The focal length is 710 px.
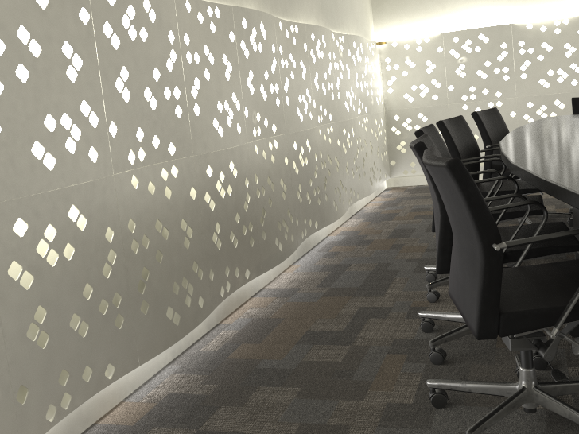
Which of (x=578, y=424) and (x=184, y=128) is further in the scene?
(x=184, y=128)

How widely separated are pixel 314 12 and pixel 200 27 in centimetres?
202

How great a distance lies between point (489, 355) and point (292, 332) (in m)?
0.81

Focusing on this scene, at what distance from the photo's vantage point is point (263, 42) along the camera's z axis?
3.63 meters

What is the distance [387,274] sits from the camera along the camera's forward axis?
12.0 feet

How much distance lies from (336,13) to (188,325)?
3442 mm

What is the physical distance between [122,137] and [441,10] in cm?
490

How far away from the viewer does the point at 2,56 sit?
1809mm

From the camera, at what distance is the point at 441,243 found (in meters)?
2.35

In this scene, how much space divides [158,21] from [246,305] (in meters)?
1.41

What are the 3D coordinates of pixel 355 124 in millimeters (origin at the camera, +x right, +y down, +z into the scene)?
(510, -722, 5480)

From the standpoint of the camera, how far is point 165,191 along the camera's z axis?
2.72 m

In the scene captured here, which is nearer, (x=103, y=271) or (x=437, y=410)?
(x=437, y=410)

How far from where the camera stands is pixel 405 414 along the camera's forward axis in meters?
2.07

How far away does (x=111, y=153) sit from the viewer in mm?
2271

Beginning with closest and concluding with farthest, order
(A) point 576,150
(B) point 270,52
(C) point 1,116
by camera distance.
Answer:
(C) point 1,116 < (A) point 576,150 < (B) point 270,52

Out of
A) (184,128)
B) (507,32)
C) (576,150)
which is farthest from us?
(507,32)

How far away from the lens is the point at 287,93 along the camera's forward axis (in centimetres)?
399

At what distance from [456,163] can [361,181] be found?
158 inches

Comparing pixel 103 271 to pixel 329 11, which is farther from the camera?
pixel 329 11

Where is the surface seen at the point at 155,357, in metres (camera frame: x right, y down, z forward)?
(-0.49, 0.51, 2.60)

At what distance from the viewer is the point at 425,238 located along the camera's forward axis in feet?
14.5

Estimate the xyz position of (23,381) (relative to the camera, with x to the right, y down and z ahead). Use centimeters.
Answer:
(-69, 43, 184)
